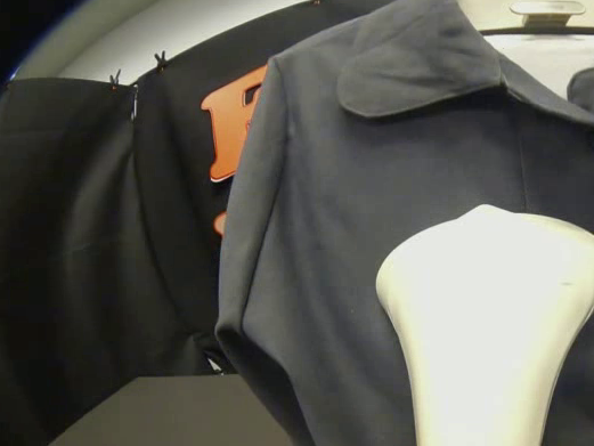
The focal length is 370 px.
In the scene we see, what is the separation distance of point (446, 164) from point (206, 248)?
106.3 cm

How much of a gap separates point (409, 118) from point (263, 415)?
0.400 metres

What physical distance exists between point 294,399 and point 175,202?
1.112 m

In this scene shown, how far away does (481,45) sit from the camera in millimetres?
169

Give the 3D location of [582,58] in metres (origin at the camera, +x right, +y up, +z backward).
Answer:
(0.140, 0.125, -0.154)

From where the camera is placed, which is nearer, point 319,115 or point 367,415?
point 367,415

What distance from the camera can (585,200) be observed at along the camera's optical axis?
141 millimetres

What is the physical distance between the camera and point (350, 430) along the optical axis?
0.603 ft

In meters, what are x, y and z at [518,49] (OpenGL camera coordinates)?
(0.109, 0.129, -0.176)

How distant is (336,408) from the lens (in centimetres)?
18.6

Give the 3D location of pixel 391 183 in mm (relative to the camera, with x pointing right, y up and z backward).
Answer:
(49, 25, -196)

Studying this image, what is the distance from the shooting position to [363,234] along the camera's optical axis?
20.3cm

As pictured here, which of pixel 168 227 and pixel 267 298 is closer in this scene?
pixel 267 298

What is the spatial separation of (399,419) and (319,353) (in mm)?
66

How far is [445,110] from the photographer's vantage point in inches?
7.17

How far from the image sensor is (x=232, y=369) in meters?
1.177

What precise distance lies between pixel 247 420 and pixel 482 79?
1.486 feet

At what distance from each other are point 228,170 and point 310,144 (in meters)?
0.895

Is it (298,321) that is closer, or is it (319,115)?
(298,321)

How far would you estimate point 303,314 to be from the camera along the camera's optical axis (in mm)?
200

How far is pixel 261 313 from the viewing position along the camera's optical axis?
189 mm
